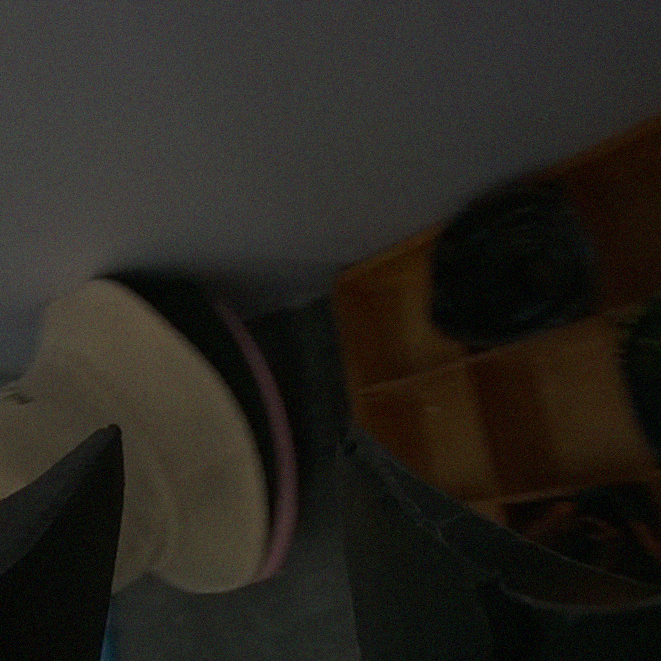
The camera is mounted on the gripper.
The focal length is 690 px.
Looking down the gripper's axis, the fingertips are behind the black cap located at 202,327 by 233 millimeters.
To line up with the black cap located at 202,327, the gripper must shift left.
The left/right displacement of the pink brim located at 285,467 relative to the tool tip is 35 millimeters to the right.
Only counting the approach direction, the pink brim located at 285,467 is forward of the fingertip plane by 162 millimeters.
